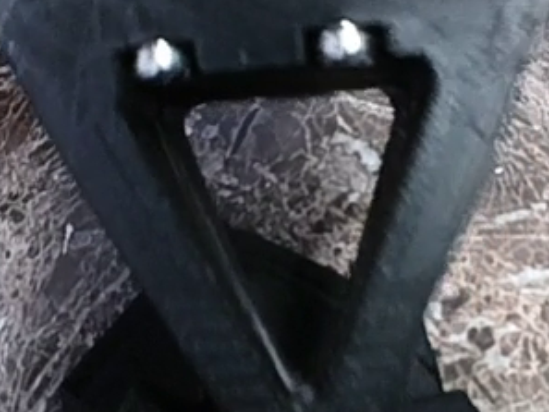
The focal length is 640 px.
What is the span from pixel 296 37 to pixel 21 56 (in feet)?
0.102

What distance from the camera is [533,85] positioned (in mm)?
166

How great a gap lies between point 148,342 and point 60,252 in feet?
0.137

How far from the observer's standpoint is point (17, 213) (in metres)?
0.159

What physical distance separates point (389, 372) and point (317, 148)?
3.38 inches

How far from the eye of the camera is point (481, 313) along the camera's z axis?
0.417 ft

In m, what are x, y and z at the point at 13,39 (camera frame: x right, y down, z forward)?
(-0.030, -0.019, 0.066)

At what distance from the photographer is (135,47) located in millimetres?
67

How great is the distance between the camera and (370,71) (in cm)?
7.3

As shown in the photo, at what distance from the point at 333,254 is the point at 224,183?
0.034m

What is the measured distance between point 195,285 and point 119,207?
0.54 inches

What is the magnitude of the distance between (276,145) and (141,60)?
95 mm

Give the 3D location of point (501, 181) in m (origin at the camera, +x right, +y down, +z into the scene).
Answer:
(0.055, -0.006, 0.147)

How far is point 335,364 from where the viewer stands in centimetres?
8.2

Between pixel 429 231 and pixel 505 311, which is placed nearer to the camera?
pixel 429 231

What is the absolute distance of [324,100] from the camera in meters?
0.169

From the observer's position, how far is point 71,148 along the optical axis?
7.2 centimetres

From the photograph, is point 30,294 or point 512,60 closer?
point 512,60

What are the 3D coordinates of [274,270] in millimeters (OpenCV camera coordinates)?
(0, 13, 125)

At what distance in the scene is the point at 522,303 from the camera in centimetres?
12.7

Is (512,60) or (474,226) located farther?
(474,226)
